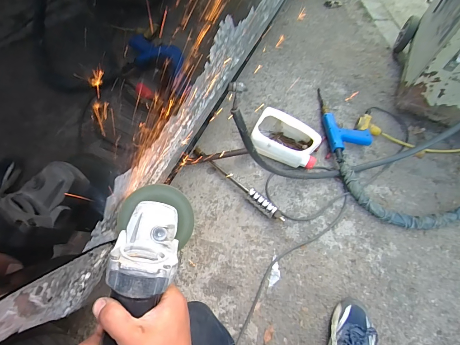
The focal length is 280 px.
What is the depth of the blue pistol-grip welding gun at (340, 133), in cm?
103.6
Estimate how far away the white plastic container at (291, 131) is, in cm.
96.2
